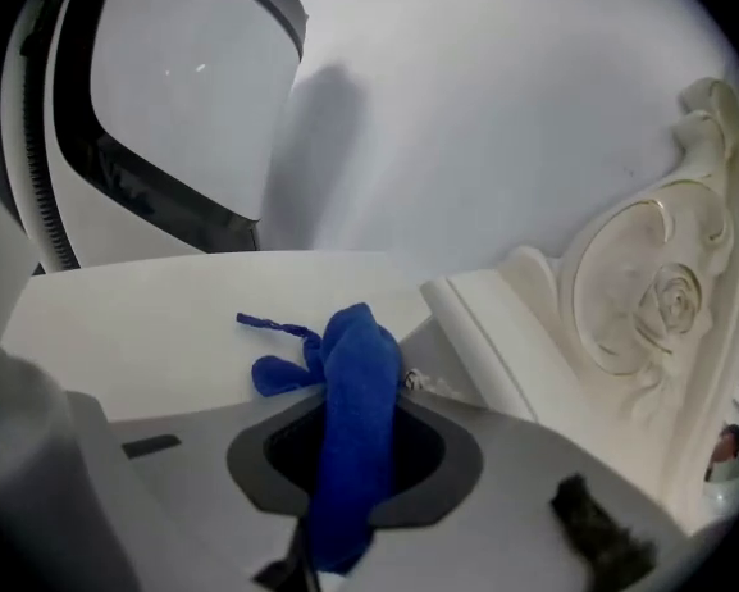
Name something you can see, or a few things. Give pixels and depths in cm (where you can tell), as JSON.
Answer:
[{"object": "tabletop", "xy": [150, 320]}, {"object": "cloth", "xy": [346, 410], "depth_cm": 7.9}]

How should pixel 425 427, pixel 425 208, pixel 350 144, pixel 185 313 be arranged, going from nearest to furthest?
pixel 425 427, pixel 185 313, pixel 425 208, pixel 350 144

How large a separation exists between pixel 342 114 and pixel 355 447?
1.498 ft

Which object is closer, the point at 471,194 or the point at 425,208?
the point at 471,194

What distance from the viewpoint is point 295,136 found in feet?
1.258

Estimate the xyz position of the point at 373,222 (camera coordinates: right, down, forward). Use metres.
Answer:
(0.006, -0.106, 0.266)

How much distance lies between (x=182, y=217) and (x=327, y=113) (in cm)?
34.6

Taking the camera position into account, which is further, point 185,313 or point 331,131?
point 331,131

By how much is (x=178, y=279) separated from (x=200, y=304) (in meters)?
0.028

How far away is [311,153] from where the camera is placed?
0.350 m

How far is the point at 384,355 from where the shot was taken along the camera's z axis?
95 millimetres

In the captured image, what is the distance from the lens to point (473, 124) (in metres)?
0.152

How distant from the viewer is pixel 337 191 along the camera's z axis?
31.1cm

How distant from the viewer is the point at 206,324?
9.7 cm

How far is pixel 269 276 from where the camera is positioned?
0.476 ft

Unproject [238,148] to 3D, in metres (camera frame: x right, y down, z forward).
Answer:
(-0.178, -0.204, 0.191)

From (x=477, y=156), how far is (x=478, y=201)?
4.9 centimetres

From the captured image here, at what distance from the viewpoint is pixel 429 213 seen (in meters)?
0.209
